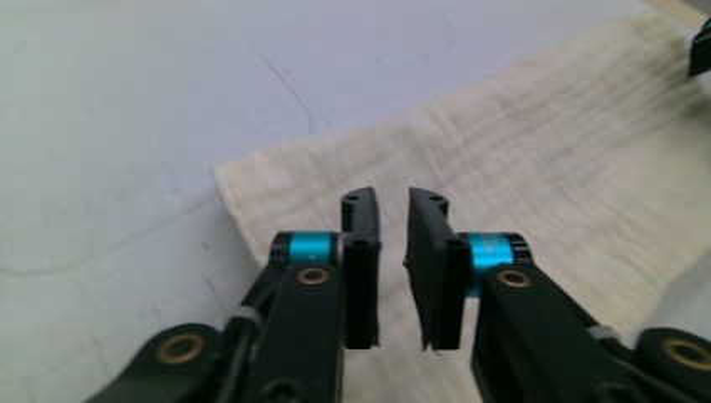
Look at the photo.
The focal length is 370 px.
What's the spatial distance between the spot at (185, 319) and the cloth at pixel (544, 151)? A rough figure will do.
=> 7 in
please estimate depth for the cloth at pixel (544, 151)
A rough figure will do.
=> 7 in
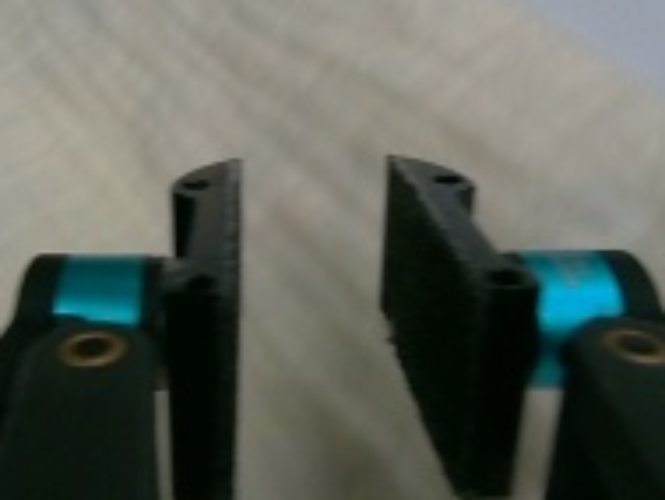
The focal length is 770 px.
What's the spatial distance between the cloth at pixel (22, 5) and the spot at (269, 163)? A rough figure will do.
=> 3 in
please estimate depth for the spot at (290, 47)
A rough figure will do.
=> 7 in
